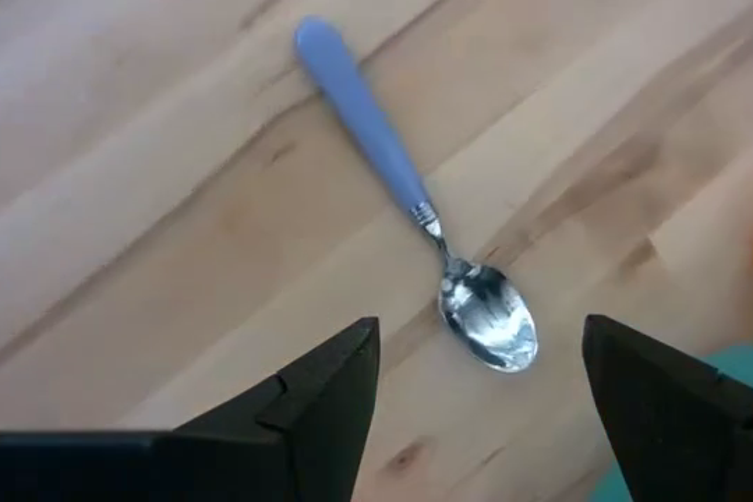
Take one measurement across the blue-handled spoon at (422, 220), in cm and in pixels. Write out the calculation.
Actual size ~ 16.4 cm
Edge pixels: (294, 35), (525, 368)
Apparent size = sqrt((525 - 294)**2 + (368 - 35)**2) = 405 px
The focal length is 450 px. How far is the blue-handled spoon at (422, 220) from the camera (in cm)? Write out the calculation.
Depth = focal length * actual size / apparent size = 450 * 16.4 / 405 = 18.2 cm
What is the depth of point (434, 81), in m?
0.193
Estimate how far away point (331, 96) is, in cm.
18.1
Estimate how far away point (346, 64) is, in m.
0.180
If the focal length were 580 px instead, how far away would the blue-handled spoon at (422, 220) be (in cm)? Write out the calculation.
Depth = focal length * actual size / apparent size = 580 * 16.4 / 405 = 23.5 cm
